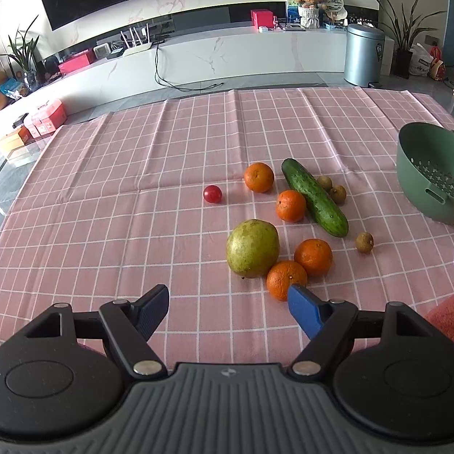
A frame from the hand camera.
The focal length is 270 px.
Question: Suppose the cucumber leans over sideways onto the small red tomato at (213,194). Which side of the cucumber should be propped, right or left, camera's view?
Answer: Left.

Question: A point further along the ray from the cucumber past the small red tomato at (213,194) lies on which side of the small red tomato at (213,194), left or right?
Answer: Left.

